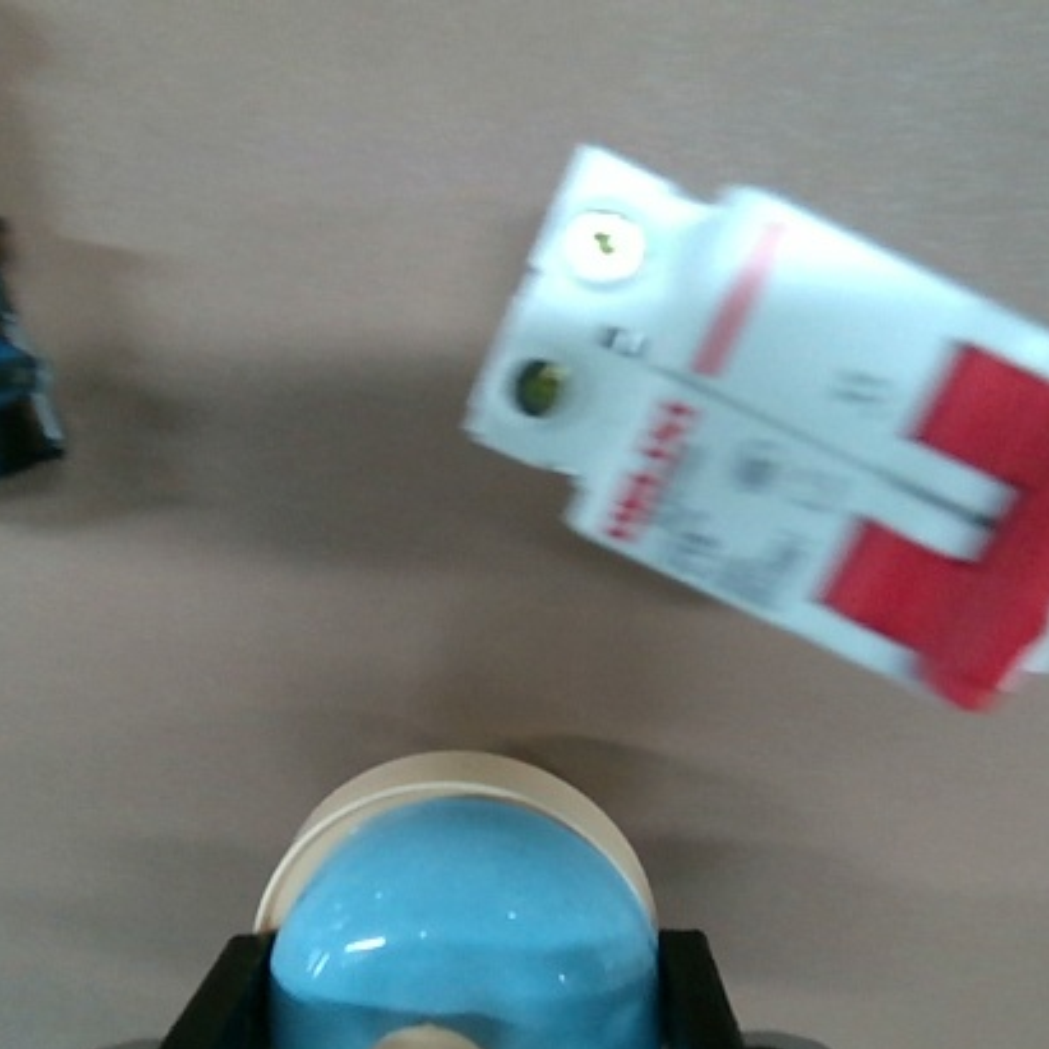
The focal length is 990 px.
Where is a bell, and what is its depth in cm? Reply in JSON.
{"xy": [453, 1019], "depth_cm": 12.5}
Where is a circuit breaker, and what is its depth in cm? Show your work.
Location: (835, 521)
Edges: (745, 610), (907, 260)
Apparent size = √((907 - 745)² + (610 - 260)²) = 386 px
Actual size ≈ 3.5 cm
Depth = focal length · actual size / apparent size = 990 · 3.5 / 386 = 9.0 cm
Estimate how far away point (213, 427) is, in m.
0.16
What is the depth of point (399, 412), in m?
0.16
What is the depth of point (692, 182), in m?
0.14
